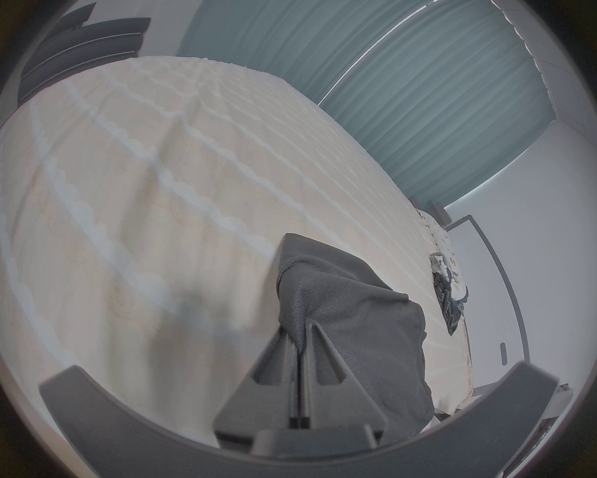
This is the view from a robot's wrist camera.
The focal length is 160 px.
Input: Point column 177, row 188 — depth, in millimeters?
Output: 113 millimeters.
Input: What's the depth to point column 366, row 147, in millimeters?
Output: 1299 millimeters.
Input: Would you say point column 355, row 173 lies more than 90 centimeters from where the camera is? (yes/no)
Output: No.
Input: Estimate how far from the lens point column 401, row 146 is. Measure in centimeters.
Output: 119.1 centimeters.
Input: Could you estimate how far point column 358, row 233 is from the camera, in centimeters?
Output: 27.2 centimeters.
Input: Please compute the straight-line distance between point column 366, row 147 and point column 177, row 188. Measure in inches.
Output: 63.4 inches.
